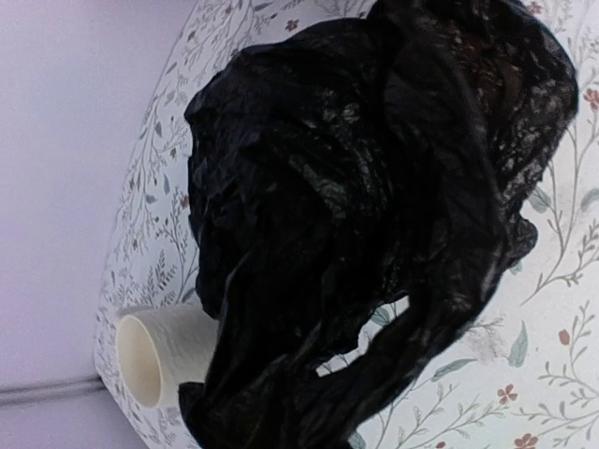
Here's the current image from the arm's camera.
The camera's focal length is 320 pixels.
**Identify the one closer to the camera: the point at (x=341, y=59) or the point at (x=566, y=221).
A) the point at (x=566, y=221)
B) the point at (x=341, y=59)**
B

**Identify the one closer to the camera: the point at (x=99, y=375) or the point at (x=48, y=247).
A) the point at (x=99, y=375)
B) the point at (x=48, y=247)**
B

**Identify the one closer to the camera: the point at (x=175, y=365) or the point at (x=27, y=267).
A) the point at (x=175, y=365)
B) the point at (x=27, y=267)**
A

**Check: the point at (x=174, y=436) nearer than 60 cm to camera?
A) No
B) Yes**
B

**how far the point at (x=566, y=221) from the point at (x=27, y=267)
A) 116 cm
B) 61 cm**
B

